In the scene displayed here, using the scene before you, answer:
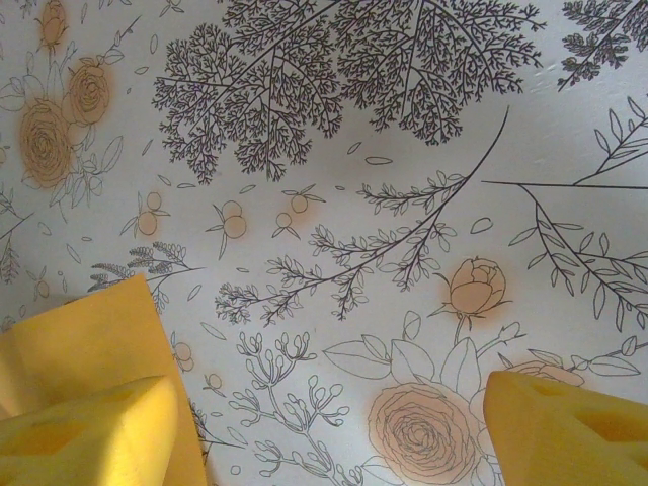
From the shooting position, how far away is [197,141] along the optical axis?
0.16 m

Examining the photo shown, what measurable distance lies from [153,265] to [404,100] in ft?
0.42

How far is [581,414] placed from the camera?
70 millimetres

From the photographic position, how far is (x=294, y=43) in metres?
0.14

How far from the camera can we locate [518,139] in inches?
4.53

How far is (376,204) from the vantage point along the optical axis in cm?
13.5

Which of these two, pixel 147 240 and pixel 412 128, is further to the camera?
pixel 147 240

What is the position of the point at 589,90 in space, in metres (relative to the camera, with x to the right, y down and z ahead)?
(0.072, -0.042, 0.107)

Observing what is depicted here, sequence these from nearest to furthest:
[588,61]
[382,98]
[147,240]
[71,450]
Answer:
[71,450], [588,61], [382,98], [147,240]

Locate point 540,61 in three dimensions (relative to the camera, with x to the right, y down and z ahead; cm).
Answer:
(6.0, -5.1, 11.1)

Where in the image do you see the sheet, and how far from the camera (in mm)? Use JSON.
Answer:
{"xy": [86, 328], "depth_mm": 202}

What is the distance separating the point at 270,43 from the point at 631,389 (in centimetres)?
16.0

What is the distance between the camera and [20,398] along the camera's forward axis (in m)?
0.23

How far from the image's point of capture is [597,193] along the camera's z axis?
0.11 metres

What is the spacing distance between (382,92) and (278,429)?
13.7cm

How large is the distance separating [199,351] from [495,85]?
15.4 centimetres

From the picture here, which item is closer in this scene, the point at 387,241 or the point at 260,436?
the point at 387,241

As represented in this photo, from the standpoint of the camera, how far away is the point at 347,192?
13.8 centimetres
